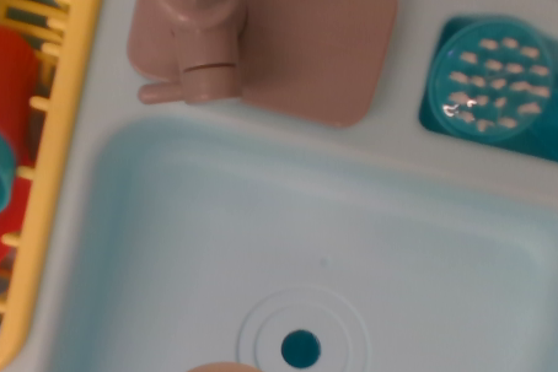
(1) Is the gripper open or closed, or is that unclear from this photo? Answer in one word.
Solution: unclear
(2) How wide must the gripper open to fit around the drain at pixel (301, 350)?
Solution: Just about 0.017 m.
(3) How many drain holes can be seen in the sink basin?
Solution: one drain hole
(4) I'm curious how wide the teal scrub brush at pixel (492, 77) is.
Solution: It measures about 0.041 m.
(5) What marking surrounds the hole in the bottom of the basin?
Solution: Thin concentric rings surround the hole.
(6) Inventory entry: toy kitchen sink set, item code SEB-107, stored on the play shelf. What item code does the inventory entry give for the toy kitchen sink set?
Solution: SEB-107
